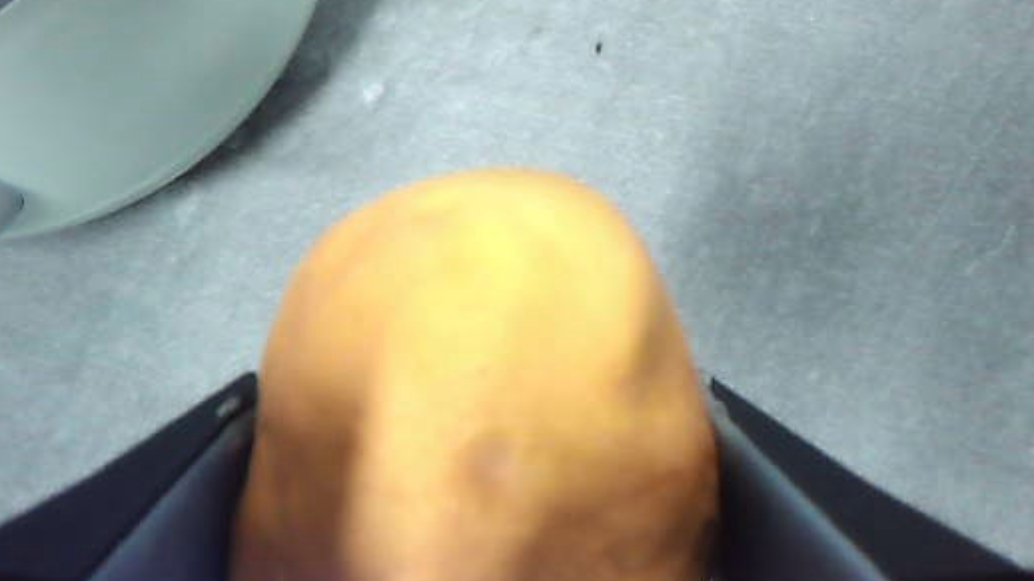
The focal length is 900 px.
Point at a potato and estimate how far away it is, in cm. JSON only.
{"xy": [480, 348], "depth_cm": 9.1}
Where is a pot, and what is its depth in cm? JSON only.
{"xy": [122, 46], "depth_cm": 25.1}
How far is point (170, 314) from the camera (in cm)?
33.5
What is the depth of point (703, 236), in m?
0.313
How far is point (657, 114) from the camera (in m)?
0.326
